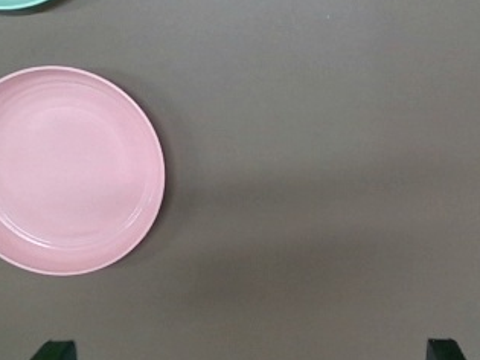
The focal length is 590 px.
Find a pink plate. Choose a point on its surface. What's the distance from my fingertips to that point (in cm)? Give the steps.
Where the fingertips would meet: pixel (254, 352), depth ~ 16.4 cm
Pink plate: pixel (54, 160), depth ~ 56.8 cm
Ahead = object depth - fingertip depth = 56.8 - 16.4 = 40.4 cm
Right of the fingertips ~ -21.8 cm
Down from the fingertips ~ -3.1 cm
Distance = sqrt(ahead**2 + right**2 + down**2) = sqrt(40.4**2 + (-21.8)**2 + (-3.1)**2) = 46.0 cm
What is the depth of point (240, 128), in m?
0.573
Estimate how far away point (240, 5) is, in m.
0.557
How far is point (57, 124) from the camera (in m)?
0.563
